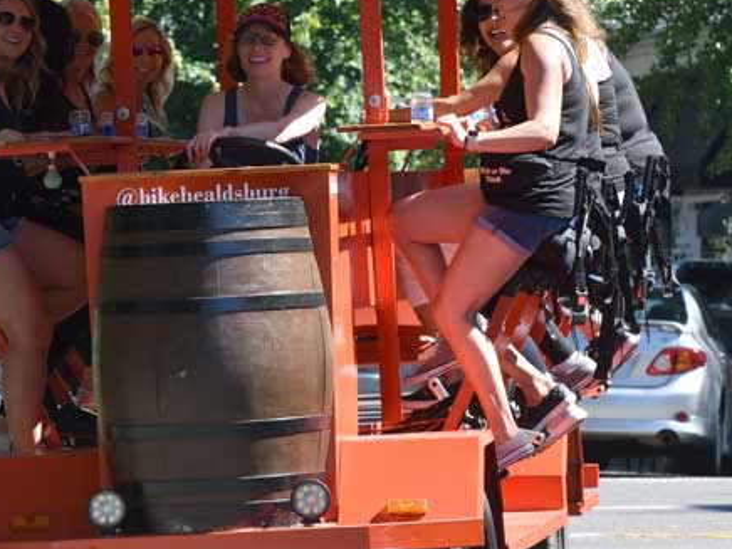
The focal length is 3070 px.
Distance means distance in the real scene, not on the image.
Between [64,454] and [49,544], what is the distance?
1.47ft

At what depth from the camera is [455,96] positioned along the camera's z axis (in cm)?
1116

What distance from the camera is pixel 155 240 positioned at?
31.9 ft

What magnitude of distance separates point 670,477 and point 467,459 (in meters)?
13.1

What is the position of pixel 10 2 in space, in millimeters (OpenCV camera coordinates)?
(-1289, -988, 11112)

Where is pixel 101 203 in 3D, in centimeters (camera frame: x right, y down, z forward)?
(-86, -23, 1000)

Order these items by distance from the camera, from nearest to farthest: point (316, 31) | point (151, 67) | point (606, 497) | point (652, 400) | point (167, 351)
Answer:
point (167, 351) < point (151, 67) < point (606, 497) < point (652, 400) < point (316, 31)

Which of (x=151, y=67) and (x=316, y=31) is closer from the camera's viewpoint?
(x=151, y=67)

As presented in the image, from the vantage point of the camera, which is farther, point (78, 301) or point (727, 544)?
point (727, 544)

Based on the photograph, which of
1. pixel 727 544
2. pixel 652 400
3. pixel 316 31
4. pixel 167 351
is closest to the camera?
pixel 167 351

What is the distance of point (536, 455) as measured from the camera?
1165cm

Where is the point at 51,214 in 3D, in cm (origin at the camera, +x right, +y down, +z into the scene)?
(-113, -22, 1100)

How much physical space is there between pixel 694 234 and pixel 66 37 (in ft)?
130

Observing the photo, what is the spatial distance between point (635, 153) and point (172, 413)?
3396 mm

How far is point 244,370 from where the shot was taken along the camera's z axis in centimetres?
960

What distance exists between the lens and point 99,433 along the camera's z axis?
32.2ft

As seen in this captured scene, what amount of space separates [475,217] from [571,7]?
914 mm

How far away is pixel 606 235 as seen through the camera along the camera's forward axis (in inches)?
450

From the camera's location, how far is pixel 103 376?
9.75m

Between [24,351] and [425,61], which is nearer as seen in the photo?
[24,351]

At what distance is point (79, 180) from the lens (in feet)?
33.3

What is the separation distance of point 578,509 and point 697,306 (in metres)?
12.7

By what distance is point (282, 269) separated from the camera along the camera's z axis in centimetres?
972
